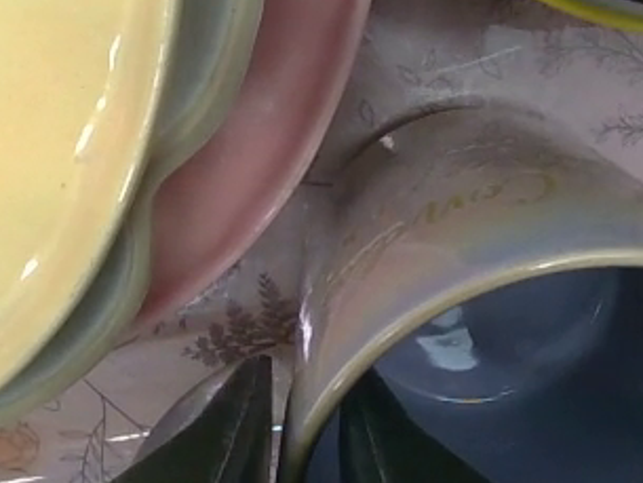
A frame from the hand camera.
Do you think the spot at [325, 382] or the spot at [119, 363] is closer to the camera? spot at [325, 382]
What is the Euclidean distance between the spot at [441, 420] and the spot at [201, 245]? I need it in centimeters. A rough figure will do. 9
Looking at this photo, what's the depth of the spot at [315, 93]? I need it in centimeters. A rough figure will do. 16
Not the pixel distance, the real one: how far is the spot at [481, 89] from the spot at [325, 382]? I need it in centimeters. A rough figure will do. 12
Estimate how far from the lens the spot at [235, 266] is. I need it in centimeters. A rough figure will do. 23
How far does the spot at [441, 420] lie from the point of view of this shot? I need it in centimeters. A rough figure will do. 22
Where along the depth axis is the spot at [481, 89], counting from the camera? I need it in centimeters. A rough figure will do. 21
